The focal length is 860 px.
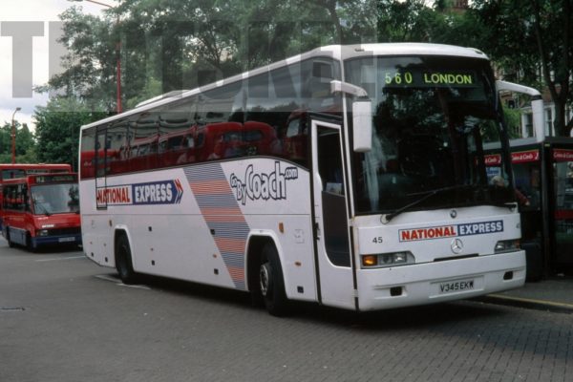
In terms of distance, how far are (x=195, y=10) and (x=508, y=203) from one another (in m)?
26.0

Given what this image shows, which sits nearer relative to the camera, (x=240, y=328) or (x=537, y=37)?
(x=240, y=328)

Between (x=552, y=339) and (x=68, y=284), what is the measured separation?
40.1 ft

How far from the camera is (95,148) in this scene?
19344 millimetres

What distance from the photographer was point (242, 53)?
31125mm

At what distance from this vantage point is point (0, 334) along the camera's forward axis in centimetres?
1145

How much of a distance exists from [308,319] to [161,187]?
515 centimetres

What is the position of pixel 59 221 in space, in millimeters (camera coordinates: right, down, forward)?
(-8108, 1075, 30719)

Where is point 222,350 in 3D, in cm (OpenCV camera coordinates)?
(-70, 174, 941)

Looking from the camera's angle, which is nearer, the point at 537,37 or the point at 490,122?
the point at 490,122

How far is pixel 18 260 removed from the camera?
91.1 feet

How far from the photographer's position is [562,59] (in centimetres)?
1831

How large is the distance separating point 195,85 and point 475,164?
83.6 ft

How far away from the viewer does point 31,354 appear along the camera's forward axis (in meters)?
9.74

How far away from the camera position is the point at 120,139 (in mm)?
17766

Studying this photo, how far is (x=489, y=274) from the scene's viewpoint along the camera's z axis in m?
10.4

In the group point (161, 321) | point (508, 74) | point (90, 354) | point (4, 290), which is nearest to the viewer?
point (90, 354)

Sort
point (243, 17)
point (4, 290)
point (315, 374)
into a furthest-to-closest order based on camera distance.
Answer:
point (243, 17), point (4, 290), point (315, 374)

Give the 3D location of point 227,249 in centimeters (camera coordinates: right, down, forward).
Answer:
(-90, 90, 1318)

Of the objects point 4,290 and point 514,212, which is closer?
point 514,212

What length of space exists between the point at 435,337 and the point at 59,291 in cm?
970

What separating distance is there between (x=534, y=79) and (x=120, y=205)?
35.6 feet

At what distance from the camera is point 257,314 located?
40.1 ft
